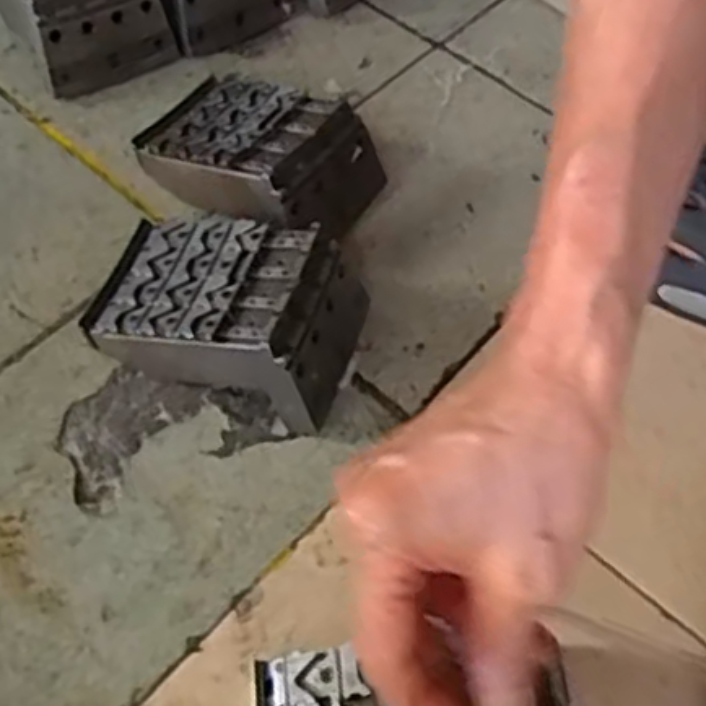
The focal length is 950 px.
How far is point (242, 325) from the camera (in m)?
0.470
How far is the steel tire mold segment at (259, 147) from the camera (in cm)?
57.2
